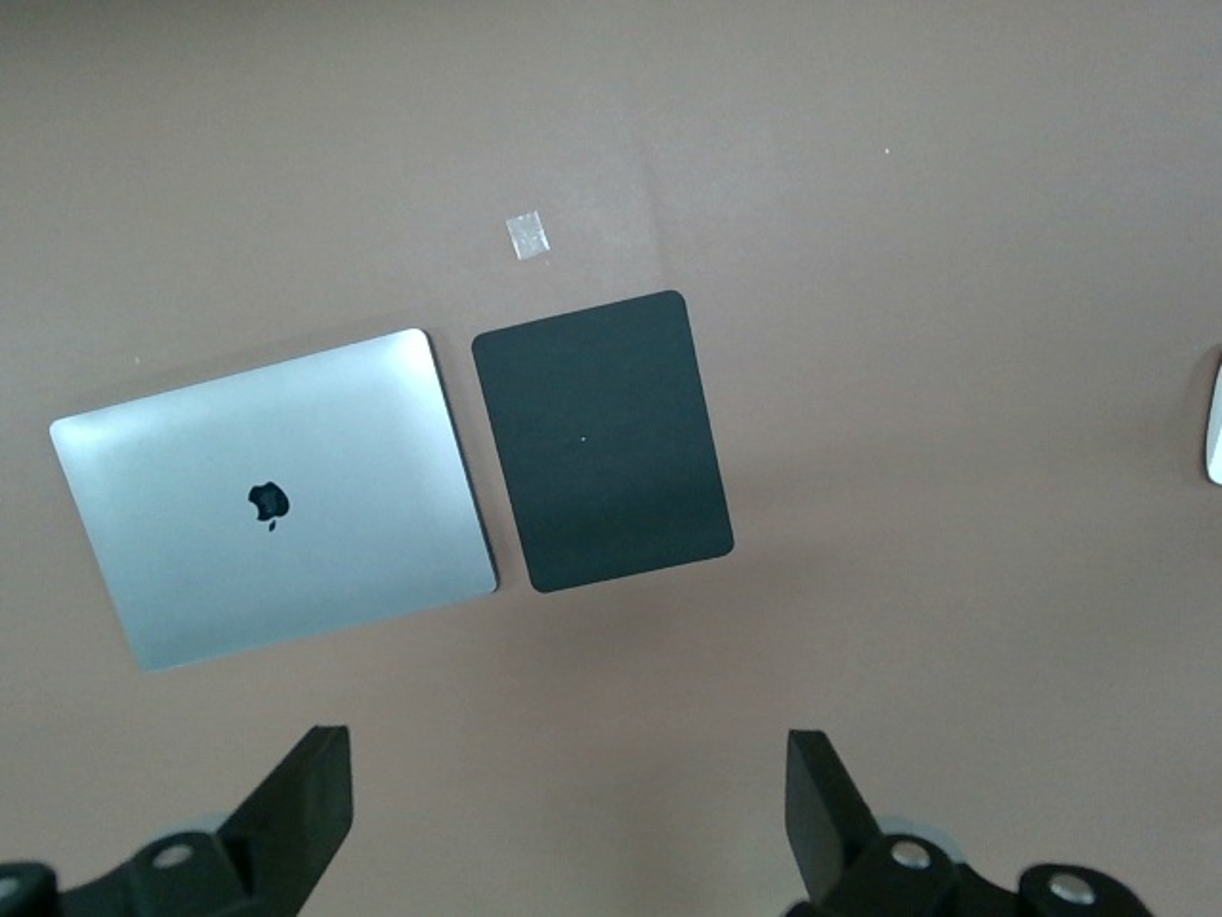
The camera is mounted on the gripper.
Do you know how wide the silver laptop located at (281,501) is? I need it in inches. Reply in plain English. The silver laptop located at (281,501) is approximately 8.2 in in width.
What is the true length of the silver laptop located at (281,501), not its size in pixels? I need it in inches. Reply in plain English. End to end, the silver laptop located at (281,501) spans about 12.0 in.
camera to the silver laptop located at (281,501) distance pls
I need it in inches. Reply in plain English. The silver laptop located at (281,501) appears at a camera distance of 22.3 in.
